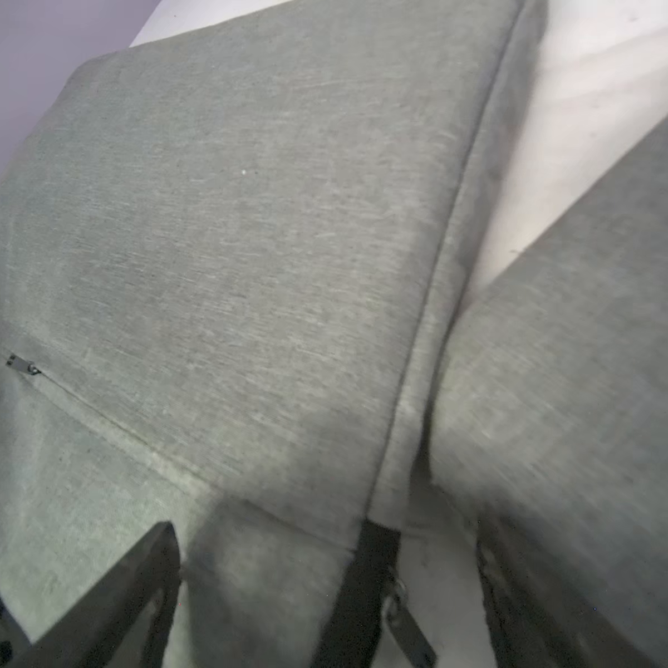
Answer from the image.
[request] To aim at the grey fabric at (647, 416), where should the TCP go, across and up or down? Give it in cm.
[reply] 7.1 centimeters right and 3.5 centimeters up, roughly.
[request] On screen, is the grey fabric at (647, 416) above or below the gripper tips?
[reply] The grey fabric at (647, 416) appears above the gripper tips in the 2D image.
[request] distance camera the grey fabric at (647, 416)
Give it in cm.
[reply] 8.3 centimeters or so.
